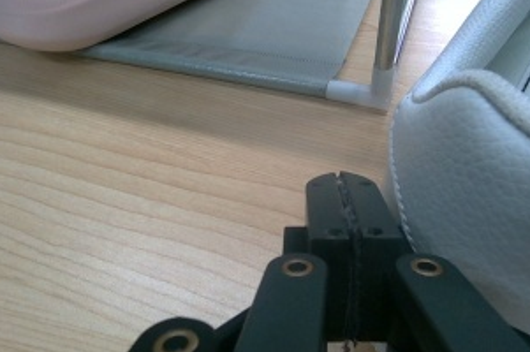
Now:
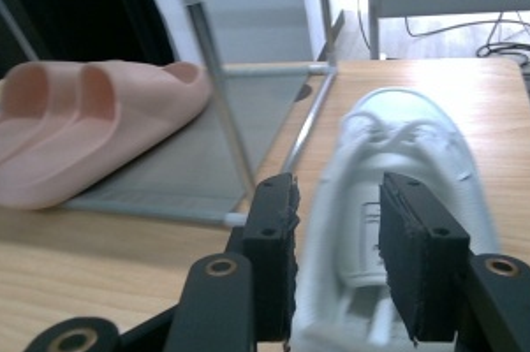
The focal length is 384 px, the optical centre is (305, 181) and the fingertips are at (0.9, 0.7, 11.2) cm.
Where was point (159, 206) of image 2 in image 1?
[226, 64]
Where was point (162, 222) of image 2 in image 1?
[233, 86]
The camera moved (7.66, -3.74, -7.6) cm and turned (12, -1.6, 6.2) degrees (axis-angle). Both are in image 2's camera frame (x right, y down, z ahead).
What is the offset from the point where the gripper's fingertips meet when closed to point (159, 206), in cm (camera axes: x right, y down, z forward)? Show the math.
Same point in image 1: (226, 64)
Lens distortion: small
With the camera's turn undone = (226, 64) rotated by (-12, 1.6, -6.2) degrees = (232, 156)
Disparity in x = 232 - 159 = 73 px
Pixels from centre = 232 - 305 = -73 px
Depth = (focal length * move right - pixels from centre * move ahead) / disparity = (384 * 7.66 - (-73) * (-7.6)) / 73 = (2941.44 - 554.8) / 73 = 2386.64 / 73 = 32.7 cm
Right of the camera = (x - centre x) * depth / focal length = (159 - 305) * 32.7 / 384 = -12.4 cm
Down from the camera = (y - centre y) * depth / focal length = (206 - 181) * 32.7 / 384 = 2.1 cm
From the fingertips = (right, down, depth) - fingertips = (-12.4, 2.1, 32.7) - (0.9, 0.7, 11.2) = (-13.3, 1.4, 21.5) cm
If I closed now, would that point be between the fingertips? no
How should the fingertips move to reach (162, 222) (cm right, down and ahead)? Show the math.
Same point in image 1: (233, 86)
Lens distortion: small
With the camera's turn undone = (233, 86) rotated by (-12, 1.6, -6.2) degrees = (241, 176)
Disparity in x = 241 - 162 = 79 px
Pixels from centre = 241 - 305 = -64 px
Depth = (focal length * move right - pixels from centre * move ahead) / disparity = (384 * 7.66 - (-64) * (-7.6)) / 79 = (2941.44 - 486.4) / 79 = 2455.04 / 79 = 31.1 cm
Right of the camera = (x - centre x) * depth / focal length = (162 - 305) * 31.1 / 384 = -11.6 cm
Down from the camera = (y - centre y) * depth / focal length = (222 - 181) * 31.1 / 384 = 3.3 cm
From the fingertips = (right, down, depth) - fingertips = (-11.6, 3.3, 31.1) - (0.9, 0.7, 11.2) = (-12.5, 2.6, 19.9) cm
If I closed now, would that point be between the fingertips? no
